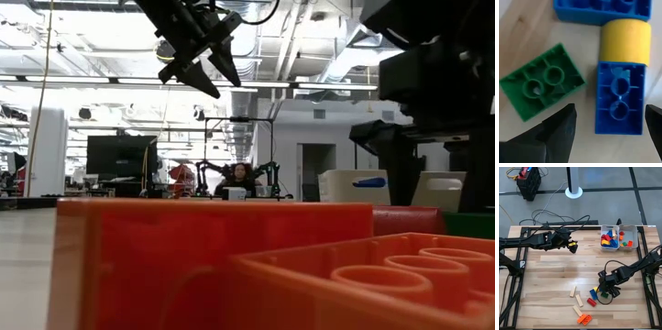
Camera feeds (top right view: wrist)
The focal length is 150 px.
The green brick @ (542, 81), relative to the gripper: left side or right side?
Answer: Left
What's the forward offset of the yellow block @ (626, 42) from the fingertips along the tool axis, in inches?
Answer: 0.3 inches
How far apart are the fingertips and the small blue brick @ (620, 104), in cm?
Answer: 1.1 centimetres
